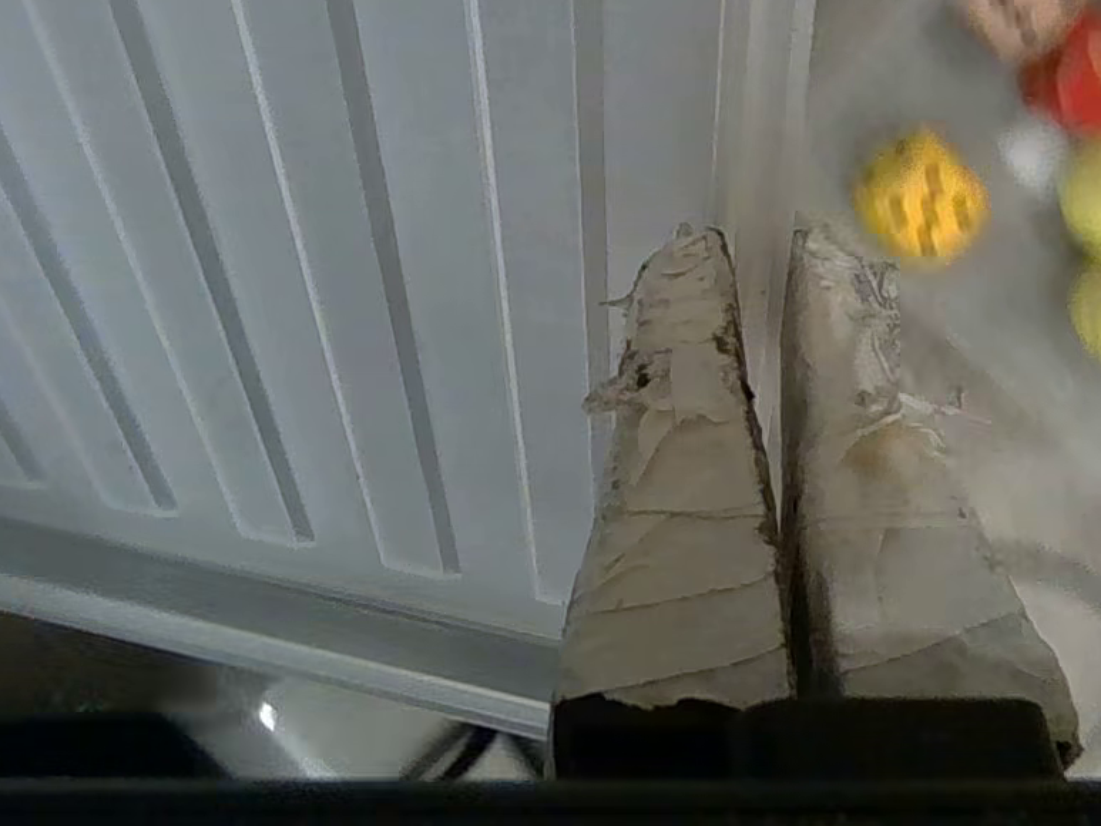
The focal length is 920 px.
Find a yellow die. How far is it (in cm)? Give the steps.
Location: (922, 201)
Opposite edges: (876, 155), (966, 245)
Size in pixels = sqrt((966 - 876)^2 + (245 - 155)^2) = 127 px
Actual size ≈ 6.1 cm
Distance = focal length * actual size / size in pixels = 920 * 6.1 / 127 = 44.2 cm
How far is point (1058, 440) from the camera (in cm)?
56.1
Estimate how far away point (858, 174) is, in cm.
47.9
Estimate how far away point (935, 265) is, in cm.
50.4
